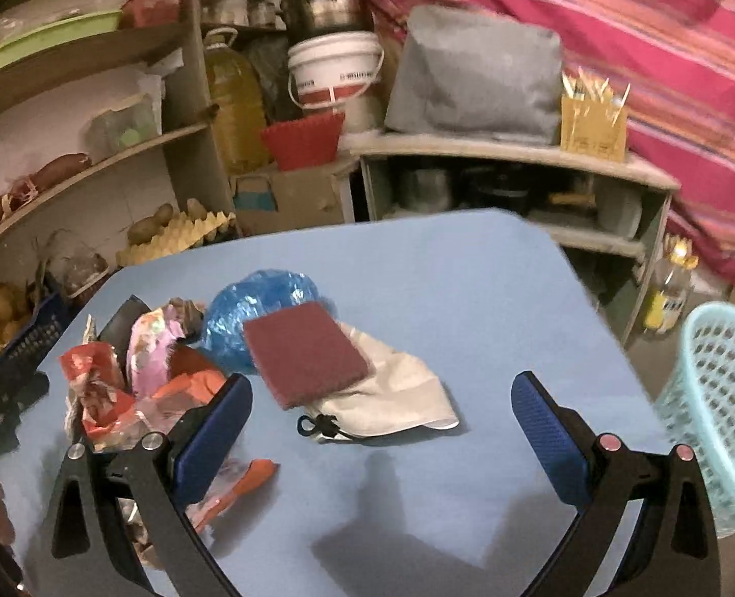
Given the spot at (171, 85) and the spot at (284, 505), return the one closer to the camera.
spot at (284, 505)
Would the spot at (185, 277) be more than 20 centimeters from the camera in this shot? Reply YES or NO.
YES
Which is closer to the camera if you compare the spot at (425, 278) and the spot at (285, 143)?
spot at (425, 278)
